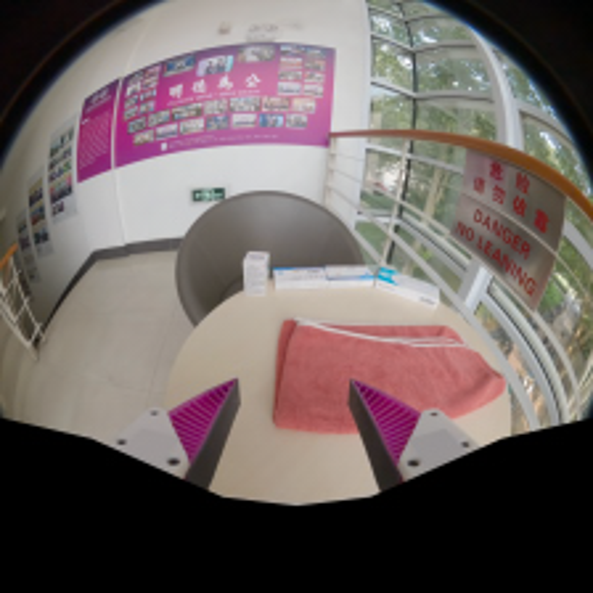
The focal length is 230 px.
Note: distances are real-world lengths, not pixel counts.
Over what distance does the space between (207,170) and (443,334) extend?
2213mm

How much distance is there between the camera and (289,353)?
0.319 metres

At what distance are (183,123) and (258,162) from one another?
86.4 cm

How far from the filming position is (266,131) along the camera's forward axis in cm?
167.1

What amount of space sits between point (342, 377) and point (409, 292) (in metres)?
0.282

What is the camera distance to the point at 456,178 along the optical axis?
1490 millimetres

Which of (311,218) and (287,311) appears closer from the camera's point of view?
(287,311)

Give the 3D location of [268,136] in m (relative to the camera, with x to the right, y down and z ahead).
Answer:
(-0.252, -1.427, 1.707)

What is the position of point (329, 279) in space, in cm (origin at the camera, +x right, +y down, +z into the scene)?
(6.8, -3.4, 48.2)

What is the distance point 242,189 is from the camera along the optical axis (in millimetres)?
1999

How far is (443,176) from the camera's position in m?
1.662

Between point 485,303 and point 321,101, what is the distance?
2.165 metres

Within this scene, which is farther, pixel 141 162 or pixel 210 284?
pixel 141 162

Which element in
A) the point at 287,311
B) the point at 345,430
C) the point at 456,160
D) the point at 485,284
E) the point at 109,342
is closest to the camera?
the point at 345,430

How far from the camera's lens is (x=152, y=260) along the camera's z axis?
79.84 inches

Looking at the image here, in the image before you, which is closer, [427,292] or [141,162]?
[427,292]

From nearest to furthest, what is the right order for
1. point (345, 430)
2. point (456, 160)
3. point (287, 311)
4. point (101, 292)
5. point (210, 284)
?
1. point (345, 430)
2. point (287, 311)
3. point (210, 284)
4. point (456, 160)
5. point (101, 292)

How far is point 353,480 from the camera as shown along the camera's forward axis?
0.188m

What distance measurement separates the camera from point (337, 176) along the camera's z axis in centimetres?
199.0

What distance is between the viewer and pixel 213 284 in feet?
2.992

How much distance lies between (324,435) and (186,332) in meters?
1.312

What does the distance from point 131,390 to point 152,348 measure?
0.325 m

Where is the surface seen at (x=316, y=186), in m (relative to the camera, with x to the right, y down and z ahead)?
(0.188, -1.054, 2.065)
